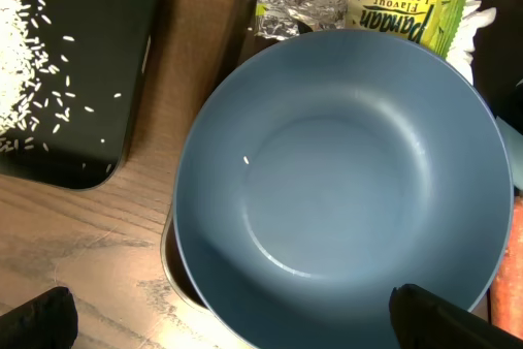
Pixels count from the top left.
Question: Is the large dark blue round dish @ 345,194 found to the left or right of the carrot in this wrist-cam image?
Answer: left

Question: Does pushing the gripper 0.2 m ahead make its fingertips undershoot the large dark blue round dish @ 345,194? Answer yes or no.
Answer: no

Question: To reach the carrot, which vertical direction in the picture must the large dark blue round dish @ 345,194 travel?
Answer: down

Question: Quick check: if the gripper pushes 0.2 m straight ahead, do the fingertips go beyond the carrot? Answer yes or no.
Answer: yes

